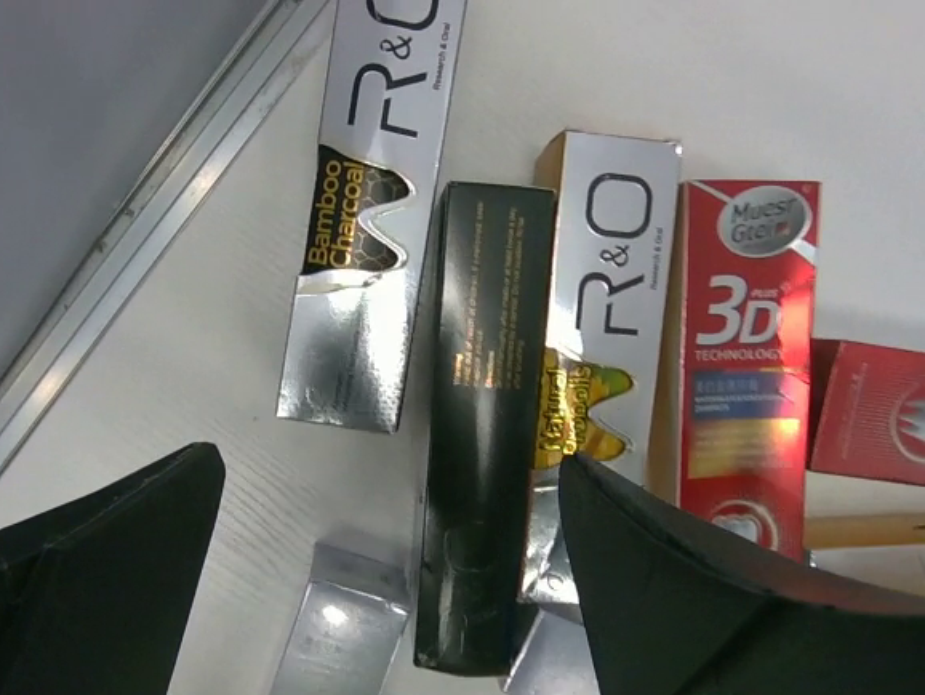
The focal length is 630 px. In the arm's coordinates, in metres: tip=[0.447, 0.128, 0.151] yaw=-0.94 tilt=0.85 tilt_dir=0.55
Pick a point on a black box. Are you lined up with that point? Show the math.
Black box: pixel (496, 228)
Where the gripper would land, going straight down: (378, 425)
Gap right in the picture: about 0.044 m
Gap up in the picture: about 0.074 m
Picture right, in the arm's axes = (cos(yaw), sin(yaw)) = (cos(-0.94), sin(-0.94)) = (0.590, -0.808)
Picture up, in the arm's axes = (-sin(yaw), cos(yaw)) = (0.808, 0.590)
Move = gap right * picture right + gap up * picture up = 0.044 * (0.590, -0.808) + 0.074 * (0.808, 0.590) = (0.086, 0.008) m
New position = tip + move = (0.447, 0.128) + (0.086, 0.008) = (0.533, 0.136) m
Distance to move = sqrt(0.086^2 + 0.008^2) = 0.086 m
Lined up (within 0.02 m)? 0.086 >= 0.02, so no
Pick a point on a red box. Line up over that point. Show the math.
Red box: pixel (749, 236)
Where the gripper would land, going straight down: (378, 425)
Gap right in the picture: about 0.148 m
Gap up in the picture: about 0.075 m
Picture right, in the arm's axes = (cos(yaw), sin(yaw)) = (cos(-0.94), sin(-0.94)) = (0.590, -0.808)
Picture up, in the arm's axes = (-sin(yaw), cos(yaw)) = (0.808, 0.590)
Move = gap right * picture right + gap up * picture up = 0.148 * (0.590, -0.808) + 0.075 * (0.808, 0.590) = (0.148, -0.075) m
New position = tip + move = (0.447, 0.128) + (0.148, -0.075) = (0.595, 0.053) m
Distance to move = sqrt(0.148^2 + (-0.075)^2) = 0.166 m
Lined up to begin with (within 0.02 m)? 0.166 >= 0.02, so no
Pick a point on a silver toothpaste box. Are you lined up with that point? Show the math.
Silver toothpaste box: pixel (392, 47)
Where the gripper would land, going straight down: (378, 425)
Gap right in the picture: about 0.005 m
Gap up in the picture: about 0.137 m
Picture right, in the arm's axes = (cos(yaw), sin(yaw)) = (cos(-0.94), sin(-0.94)) = (0.590, -0.808)
Picture up, in the arm's axes = (-sin(yaw), cos(yaw)) = (0.808, 0.590)
Move = gap right * picture right + gap up * picture up = 0.005 * (0.590, -0.808) + 0.137 * (0.808, 0.590) = (0.114, 0.077) m
New position = tip + move = (0.447, 0.128) + (0.114, 0.077) = (0.561, 0.205) m
Distance to move = sqrt(0.114^2 + 0.077^2) = 0.138 m
Lined up (within 0.02 m)? 0.138 >= 0.02, so no
